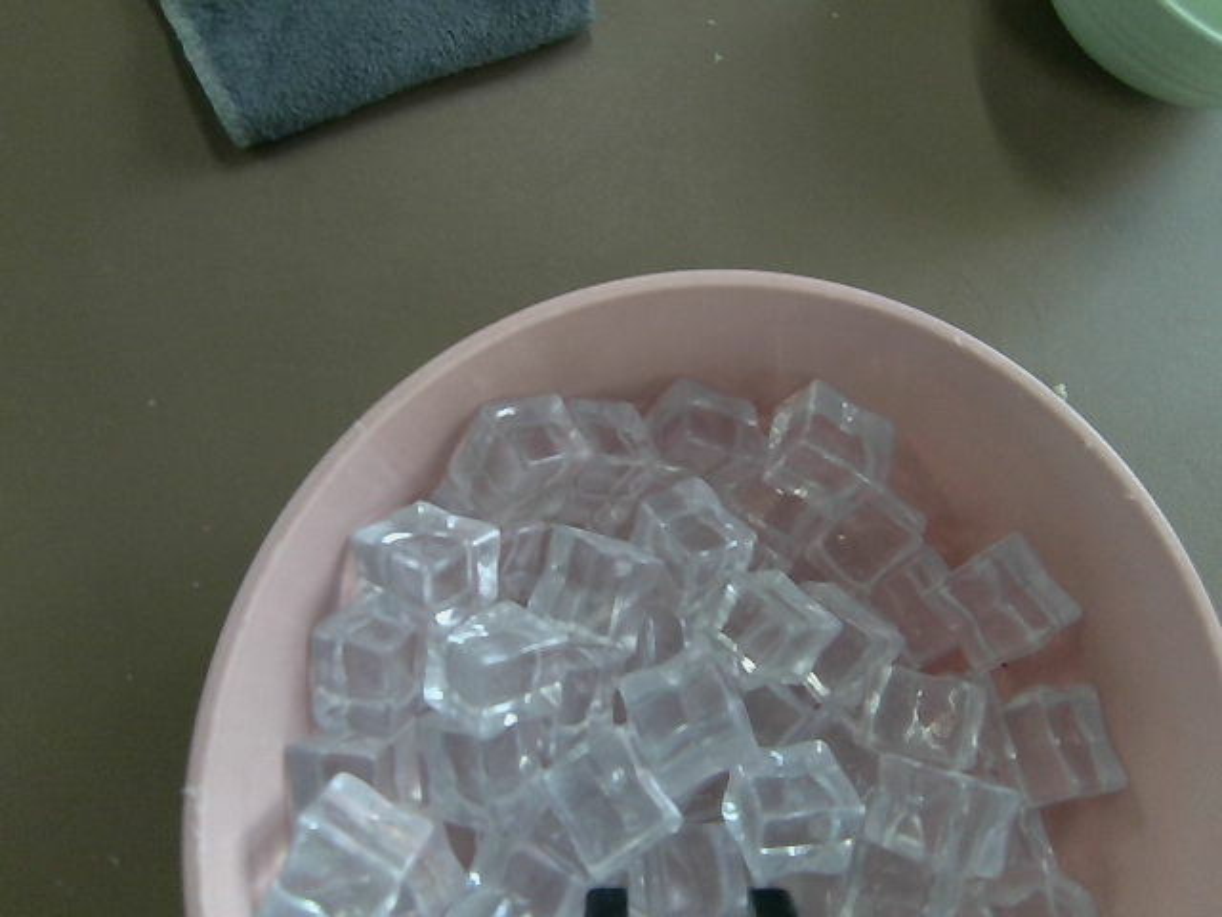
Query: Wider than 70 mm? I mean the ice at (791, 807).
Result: No
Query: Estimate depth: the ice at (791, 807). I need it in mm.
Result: 194
